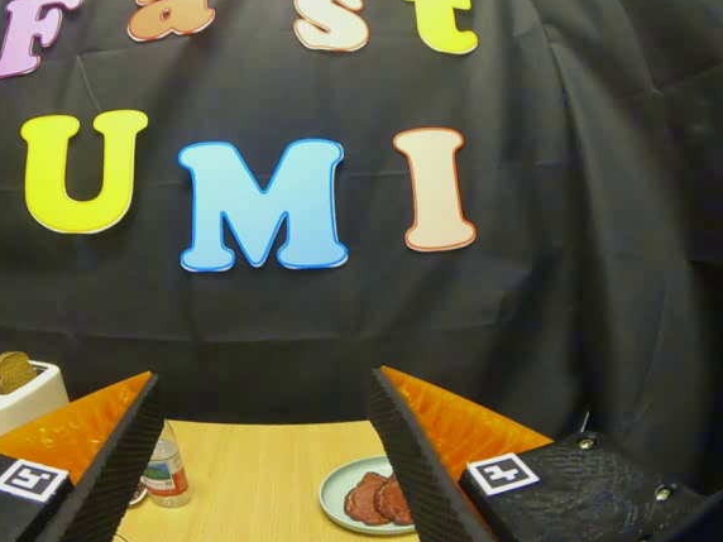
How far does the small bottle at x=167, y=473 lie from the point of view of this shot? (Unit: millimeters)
419
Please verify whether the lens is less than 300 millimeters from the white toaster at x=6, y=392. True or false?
false
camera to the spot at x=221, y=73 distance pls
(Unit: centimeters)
74
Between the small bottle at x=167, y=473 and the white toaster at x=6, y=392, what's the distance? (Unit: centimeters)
28
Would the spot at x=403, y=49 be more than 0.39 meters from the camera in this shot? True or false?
true
